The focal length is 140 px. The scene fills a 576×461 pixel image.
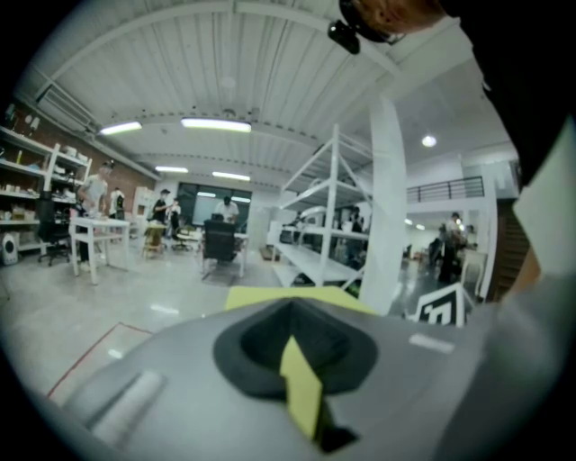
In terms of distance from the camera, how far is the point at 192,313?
110.1 centimetres

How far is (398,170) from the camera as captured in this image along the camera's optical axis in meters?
0.964

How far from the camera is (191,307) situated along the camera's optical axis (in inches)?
47.08

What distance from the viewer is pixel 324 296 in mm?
649

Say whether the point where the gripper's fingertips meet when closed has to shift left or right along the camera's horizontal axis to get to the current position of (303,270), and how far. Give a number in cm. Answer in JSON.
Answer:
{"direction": "right", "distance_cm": 14.1}

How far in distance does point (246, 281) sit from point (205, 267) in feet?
3.104

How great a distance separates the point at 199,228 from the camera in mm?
4814

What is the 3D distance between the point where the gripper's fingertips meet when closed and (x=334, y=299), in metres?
0.638

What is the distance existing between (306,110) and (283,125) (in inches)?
22.82

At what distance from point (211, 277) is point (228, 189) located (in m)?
4.002

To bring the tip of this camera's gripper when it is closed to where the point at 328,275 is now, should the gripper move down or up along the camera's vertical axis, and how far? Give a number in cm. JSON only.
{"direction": "down", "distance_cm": 35.8}

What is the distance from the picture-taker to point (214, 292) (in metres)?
1.647

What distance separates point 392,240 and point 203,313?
76.41 inches

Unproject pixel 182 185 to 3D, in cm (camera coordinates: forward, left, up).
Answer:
(441.1, 422.1, 179.7)

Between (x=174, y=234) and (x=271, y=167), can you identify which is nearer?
(x=174, y=234)

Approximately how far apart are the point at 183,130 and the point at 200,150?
0.968 metres

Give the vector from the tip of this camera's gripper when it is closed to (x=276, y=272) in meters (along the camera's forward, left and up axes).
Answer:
(2.290, 0.232, -0.713)

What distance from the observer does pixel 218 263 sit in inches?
111.40

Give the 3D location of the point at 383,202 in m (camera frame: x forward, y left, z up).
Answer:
(1.010, -0.809, 0.242)

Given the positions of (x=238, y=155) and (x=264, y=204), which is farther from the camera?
(x=264, y=204)

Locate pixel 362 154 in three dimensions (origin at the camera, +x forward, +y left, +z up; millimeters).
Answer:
(1172, -741, 771)

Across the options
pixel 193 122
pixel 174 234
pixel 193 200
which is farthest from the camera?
pixel 193 200

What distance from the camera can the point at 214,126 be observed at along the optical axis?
5.619ft

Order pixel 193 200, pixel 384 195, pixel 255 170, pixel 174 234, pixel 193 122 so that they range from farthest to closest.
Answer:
pixel 193 200 > pixel 255 170 > pixel 174 234 > pixel 193 122 > pixel 384 195

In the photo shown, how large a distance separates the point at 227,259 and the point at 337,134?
6.821 feet

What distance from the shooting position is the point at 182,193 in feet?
14.600

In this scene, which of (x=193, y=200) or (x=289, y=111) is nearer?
(x=289, y=111)
